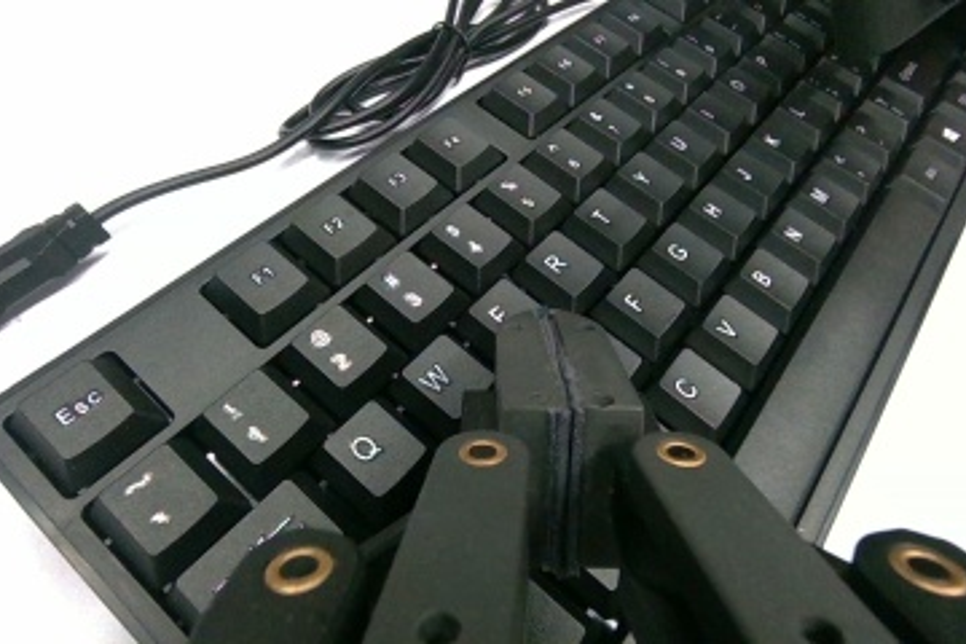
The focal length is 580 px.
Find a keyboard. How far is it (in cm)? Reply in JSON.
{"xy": [701, 183], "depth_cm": 15.5}
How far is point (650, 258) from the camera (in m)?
0.136
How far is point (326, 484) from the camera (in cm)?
10.3
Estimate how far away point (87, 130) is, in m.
0.158
